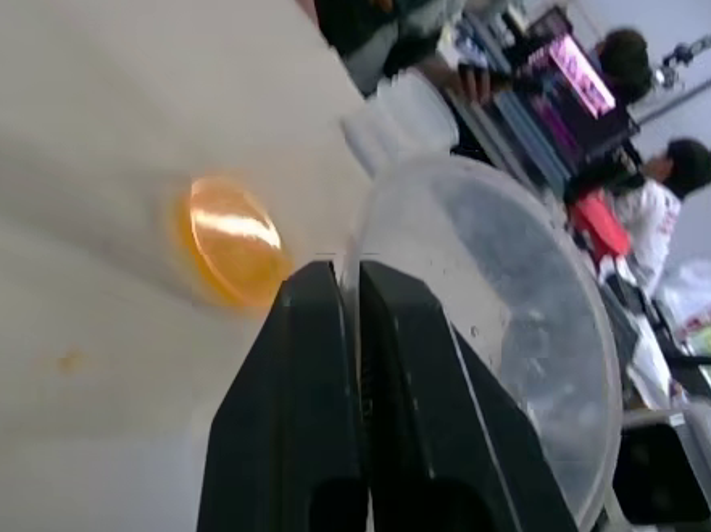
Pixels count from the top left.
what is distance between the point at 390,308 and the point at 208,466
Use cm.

2.8 centimeters.

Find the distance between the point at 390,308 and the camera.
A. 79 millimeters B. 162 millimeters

A

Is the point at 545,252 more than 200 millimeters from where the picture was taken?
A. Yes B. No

B

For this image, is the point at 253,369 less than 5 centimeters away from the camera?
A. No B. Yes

A

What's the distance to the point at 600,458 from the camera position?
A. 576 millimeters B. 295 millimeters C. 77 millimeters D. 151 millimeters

D

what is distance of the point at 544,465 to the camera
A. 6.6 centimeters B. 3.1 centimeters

A

